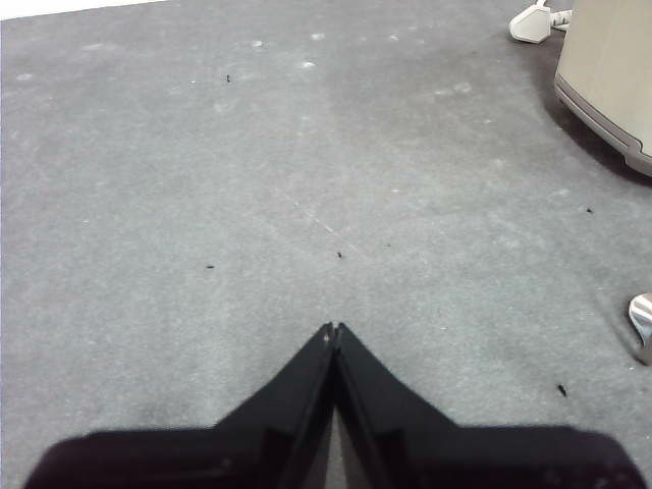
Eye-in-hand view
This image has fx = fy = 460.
depth offset the white plug at (x=534, y=21) relative to the point at (x=101, y=256) ... 17.4 cm
nearest to cam (the point at (x=619, y=393)|the toaster at (x=609, y=71)) ... the point at (x=619, y=393)
camera depth of the point at (x=129, y=130) ... 37.5 cm
the point at (x=365, y=278) camera depth ... 24.5 cm
